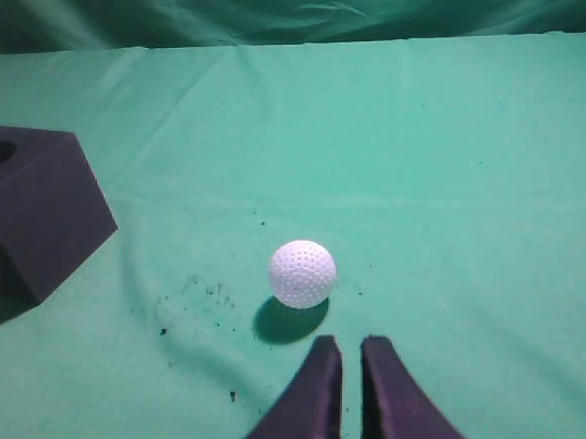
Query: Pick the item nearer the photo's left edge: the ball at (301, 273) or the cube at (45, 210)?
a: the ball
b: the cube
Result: b
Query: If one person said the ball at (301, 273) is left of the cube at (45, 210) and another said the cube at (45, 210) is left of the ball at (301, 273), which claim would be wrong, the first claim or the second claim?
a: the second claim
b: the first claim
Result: b
